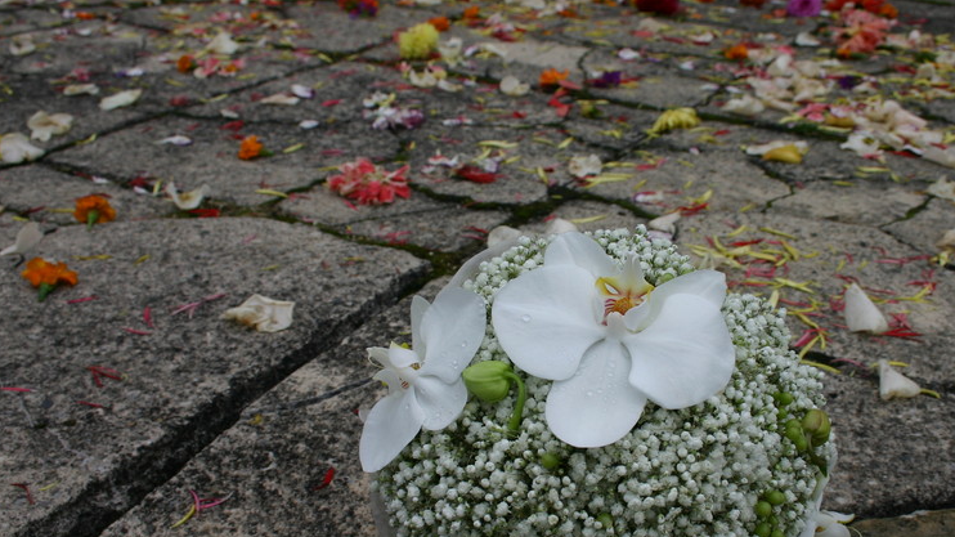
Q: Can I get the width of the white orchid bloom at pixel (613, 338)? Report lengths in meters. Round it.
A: About 0.09 meters.
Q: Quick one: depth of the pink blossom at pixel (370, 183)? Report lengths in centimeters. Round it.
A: About 91 centimeters.
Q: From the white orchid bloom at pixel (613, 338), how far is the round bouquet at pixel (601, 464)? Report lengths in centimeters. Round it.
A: About 5 centimeters.
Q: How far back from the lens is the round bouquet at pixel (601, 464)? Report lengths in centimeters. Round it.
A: About 44 centimeters.
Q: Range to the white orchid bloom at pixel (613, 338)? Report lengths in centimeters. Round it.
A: About 45 centimeters.
